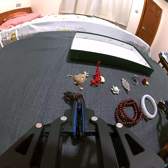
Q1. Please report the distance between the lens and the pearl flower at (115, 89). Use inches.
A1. ~6.5 in

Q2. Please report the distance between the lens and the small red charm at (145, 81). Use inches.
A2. ~8.0 in

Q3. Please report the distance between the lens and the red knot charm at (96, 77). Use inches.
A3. ~6.8 in

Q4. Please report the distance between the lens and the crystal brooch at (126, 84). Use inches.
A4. ~7.1 in

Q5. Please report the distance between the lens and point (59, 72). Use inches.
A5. ~7.0 in

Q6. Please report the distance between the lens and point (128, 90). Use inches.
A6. ~6.7 in

